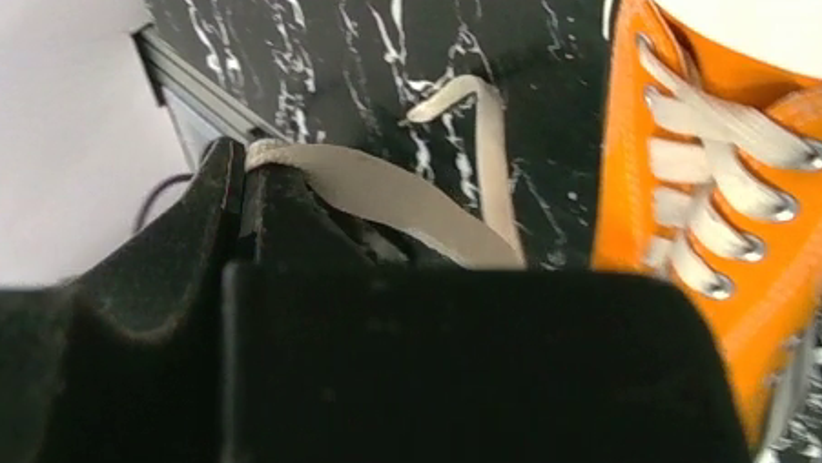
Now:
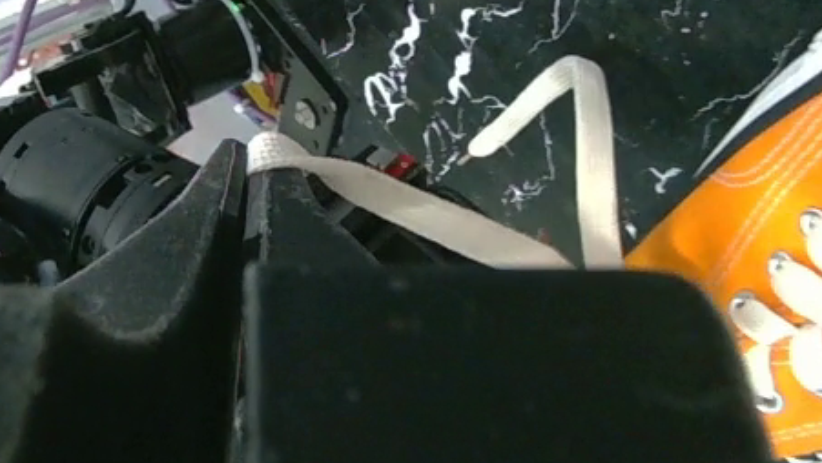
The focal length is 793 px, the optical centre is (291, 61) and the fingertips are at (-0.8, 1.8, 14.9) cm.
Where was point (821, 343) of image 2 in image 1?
[686, 245]
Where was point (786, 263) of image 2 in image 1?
[654, 192]
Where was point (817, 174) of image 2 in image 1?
[637, 107]
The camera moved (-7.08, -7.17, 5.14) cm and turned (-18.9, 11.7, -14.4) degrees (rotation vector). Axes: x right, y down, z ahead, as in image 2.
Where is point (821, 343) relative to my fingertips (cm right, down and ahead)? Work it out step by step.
Same point in image 1: (686, 245)
Lens distortion: small
Corrected for the turn = (686, 245) rotated by (18.9, -11.7, 14.4) degrees = (471, 42)
Shift in x = 471 - 821 = -350 px
Pixels from centre = 471 - 291 = 180 px
Depth = (focal length · move right - pixels from centre · move ahead) / shift = (793 · (-7.08) - 180 · 5.14) / (-350) = (-5614.44 - 925.2) / (-350) = -6539.64 / (-350) = 18.7 cm
Right of the camera ≈ 12.7 cm
Down from the camera ≈ 6.8 cm
Offset = (right, down, depth) - fingertips = (12.7, 6.8, 18.7) - (-0.8, 1.8, 14.9) = (13.5, 5.0, 3.8) cm
Between the fingers? no
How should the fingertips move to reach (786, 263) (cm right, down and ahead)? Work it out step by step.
Same point in image 1: (654, 192)
Lens distortion: small
Corrected for the turn = (654, 192) rotated by (18.9, -11.7, 14.4) degrees = (461, -10)
Shift in x = 461 - 786 = -325 px
Pixels from centre = 461 - 291 = 170 px
Depth = (focal length · move right - pixels from centre · move ahead) / shift = (793 · (-7.08) - 170 · 5.14) / (-325) = (-5614.44 - 873.8) / (-325) = -6488.24 / (-325) = 20.0 cm
Right of the camera ≈ 12.7 cm
Down from the camera ≈ 5.1 cm
Offset = (right, down, depth) - fingertips = (12.7, 5.1, 20.0) - (-0.8, 1.8, 14.9) = (13.5, 3.3, 5.1) cm
Between the fingers? no
